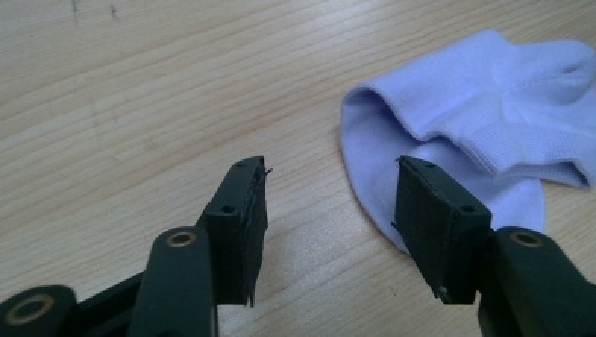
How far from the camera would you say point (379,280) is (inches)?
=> 4.6 inches
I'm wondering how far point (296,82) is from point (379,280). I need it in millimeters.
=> 96 millimeters
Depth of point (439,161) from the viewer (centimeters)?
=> 11.6 centimeters
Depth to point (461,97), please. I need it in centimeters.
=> 13.5 centimeters
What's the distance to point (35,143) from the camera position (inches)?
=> 5.6 inches
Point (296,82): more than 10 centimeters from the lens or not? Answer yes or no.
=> Yes
